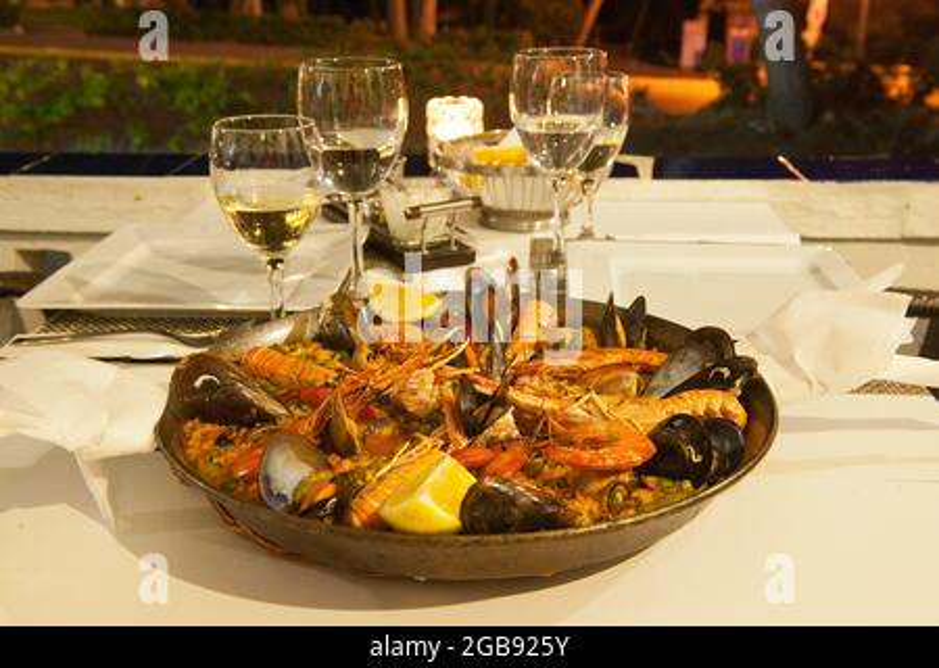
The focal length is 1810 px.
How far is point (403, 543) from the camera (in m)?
0.93
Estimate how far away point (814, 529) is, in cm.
102.6
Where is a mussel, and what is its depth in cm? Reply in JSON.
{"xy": [220, 393], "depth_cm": 104.7}
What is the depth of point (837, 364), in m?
1.10
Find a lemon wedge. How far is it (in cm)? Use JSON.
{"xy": [428, 499], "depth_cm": 94.0}
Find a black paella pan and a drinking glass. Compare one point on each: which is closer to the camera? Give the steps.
Black paella pan: pixel (466, 547), depth ~ 93.0 cm
Drinking glass: pixel (355, 132), depth ~ 136.3 cm
Compare the depths: 93.0 < 136.3
Closer to the camera: black paella pan
